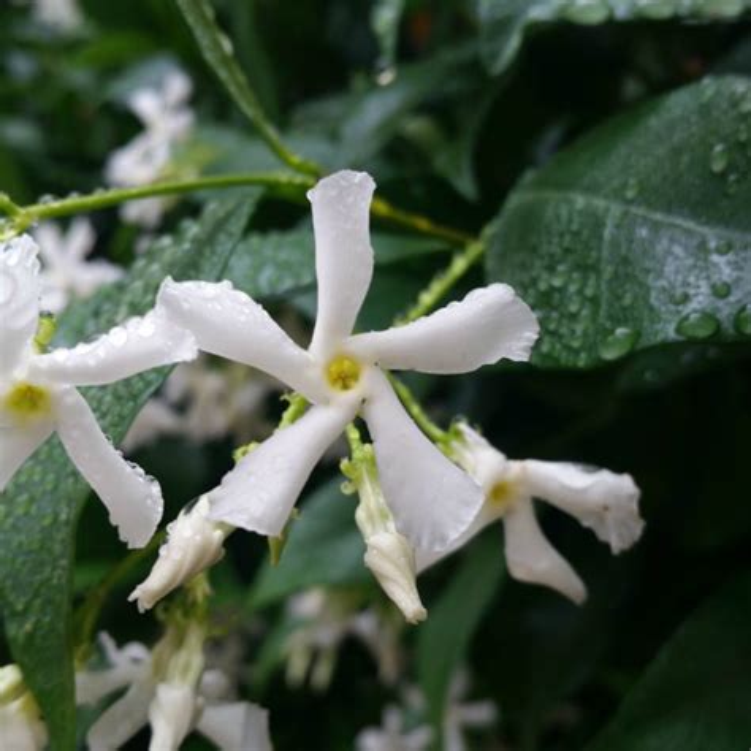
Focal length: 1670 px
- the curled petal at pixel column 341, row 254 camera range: 112 mm.
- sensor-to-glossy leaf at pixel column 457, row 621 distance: 163 mm.
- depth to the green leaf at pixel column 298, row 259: 145 mm.
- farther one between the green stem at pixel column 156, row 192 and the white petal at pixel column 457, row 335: The green stem.
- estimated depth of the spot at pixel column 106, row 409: 120 mm.
